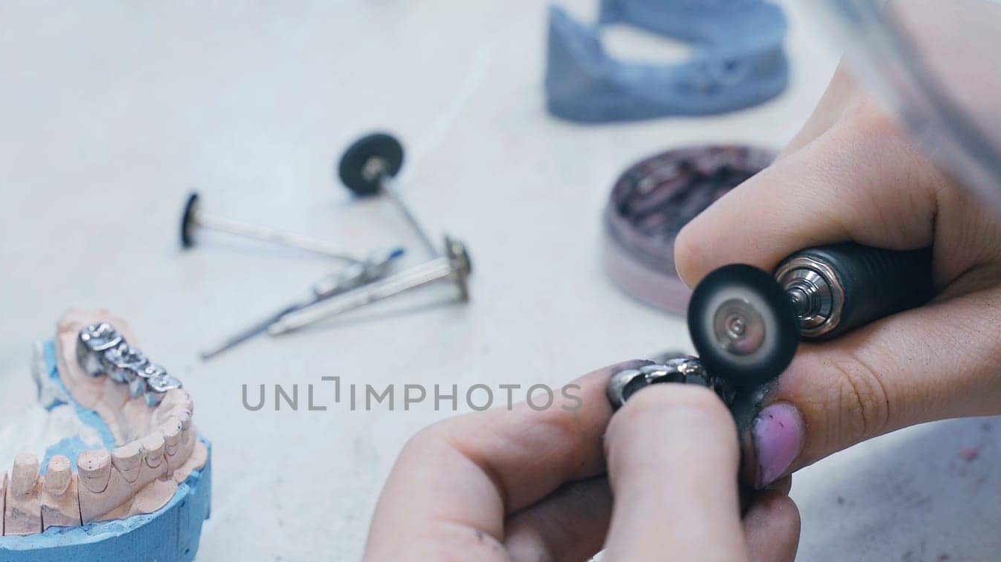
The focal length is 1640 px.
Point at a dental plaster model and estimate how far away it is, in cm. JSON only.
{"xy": [50, 502], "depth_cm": 29.9}
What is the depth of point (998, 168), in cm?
23.1
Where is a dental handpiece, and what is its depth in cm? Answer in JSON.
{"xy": [799, 305], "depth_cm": 29.5}
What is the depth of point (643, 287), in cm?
42.8
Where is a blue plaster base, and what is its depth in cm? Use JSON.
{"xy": [26, 561], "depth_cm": 29.8}
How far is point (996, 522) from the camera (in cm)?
34.9
